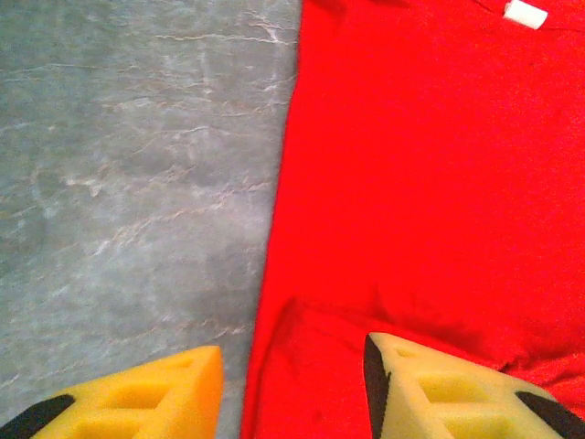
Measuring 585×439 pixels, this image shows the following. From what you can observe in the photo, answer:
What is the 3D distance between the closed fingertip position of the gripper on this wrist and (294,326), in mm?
104

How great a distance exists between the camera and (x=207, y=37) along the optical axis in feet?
0.696

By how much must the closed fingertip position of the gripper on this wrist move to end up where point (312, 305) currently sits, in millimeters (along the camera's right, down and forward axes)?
(12, 12, 104)

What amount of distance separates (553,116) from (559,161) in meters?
0.031

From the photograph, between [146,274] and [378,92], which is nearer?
[146,274]

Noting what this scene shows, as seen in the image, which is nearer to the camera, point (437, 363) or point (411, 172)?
point (437, 363)

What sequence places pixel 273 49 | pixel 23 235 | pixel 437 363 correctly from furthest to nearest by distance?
pixel 273 49
pixel 23 235
pixel 437 363

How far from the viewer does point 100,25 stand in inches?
8.03

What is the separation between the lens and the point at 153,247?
19.4cm

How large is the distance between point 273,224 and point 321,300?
0.163 feet

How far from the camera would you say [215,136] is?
206 millimetres

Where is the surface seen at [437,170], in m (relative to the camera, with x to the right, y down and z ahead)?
(0.092, -0.031, 0.220)

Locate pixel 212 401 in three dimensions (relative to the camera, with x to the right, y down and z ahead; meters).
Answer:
(-0.017, 0.042, 0.083)

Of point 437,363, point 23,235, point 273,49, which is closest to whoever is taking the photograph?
point 437,363

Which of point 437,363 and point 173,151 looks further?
point 173,151

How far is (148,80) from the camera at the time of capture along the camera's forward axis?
0.670 feet

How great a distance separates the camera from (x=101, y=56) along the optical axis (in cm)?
20.2

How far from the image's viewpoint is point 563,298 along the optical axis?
0.725 ft

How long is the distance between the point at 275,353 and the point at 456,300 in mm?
110

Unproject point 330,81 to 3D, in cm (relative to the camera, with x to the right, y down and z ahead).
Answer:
(2.6, -8.4, 21.7)

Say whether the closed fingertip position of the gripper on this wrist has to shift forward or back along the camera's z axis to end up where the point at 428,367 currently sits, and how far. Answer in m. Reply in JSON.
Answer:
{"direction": "back", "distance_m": 0.022}

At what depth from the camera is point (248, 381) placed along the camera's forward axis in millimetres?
190

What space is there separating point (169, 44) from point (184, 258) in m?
0.125

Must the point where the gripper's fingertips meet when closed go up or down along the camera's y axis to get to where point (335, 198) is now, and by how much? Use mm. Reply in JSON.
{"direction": "up", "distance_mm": 47}

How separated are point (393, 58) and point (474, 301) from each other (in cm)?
15.7

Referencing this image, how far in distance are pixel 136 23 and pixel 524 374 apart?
1.001 ft

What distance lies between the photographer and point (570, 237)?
228mm
